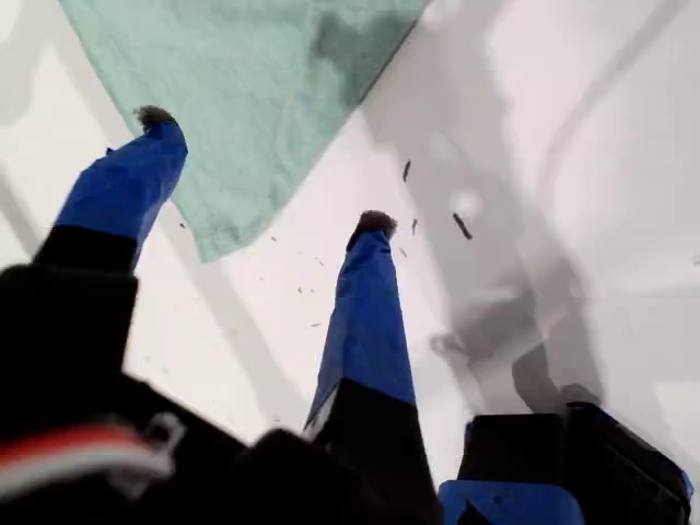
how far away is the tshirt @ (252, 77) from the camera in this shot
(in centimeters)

I'd say 28.4 cm.

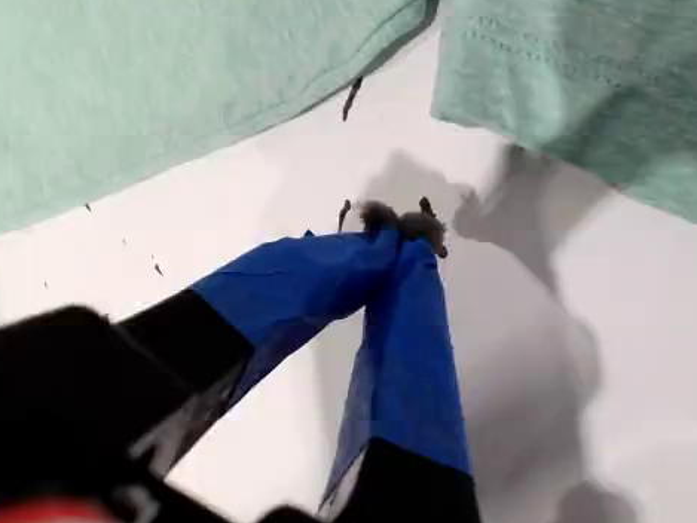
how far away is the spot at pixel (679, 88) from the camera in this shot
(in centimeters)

I'd say 14.1 cm.

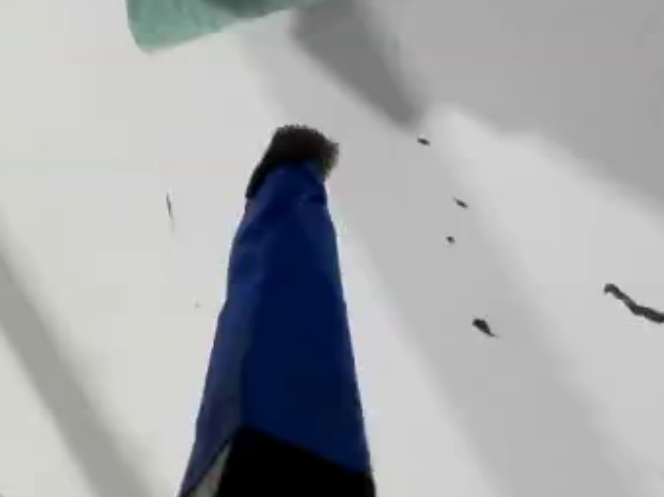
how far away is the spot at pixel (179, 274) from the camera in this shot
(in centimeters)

I'd say 25.2 cm.

